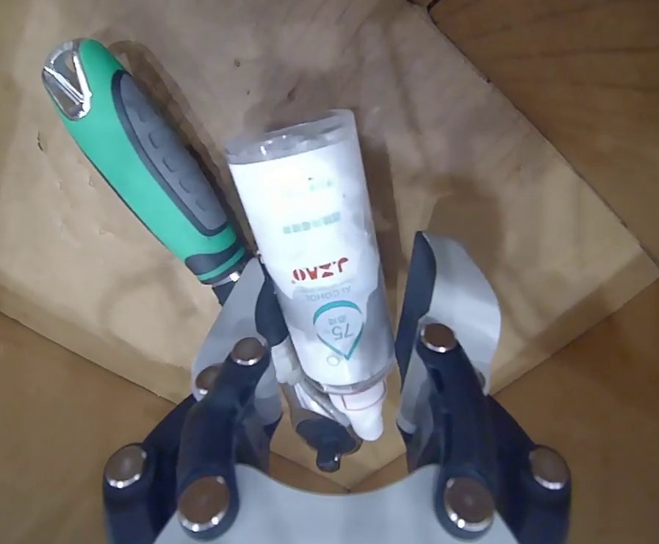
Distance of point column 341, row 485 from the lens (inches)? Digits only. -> 10
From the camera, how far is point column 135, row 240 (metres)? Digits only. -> 0.17
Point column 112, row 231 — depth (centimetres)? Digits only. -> 16
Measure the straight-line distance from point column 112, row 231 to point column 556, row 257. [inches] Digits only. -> 8
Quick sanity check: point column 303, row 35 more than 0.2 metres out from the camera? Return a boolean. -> false
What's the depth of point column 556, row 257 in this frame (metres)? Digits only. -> 0.16
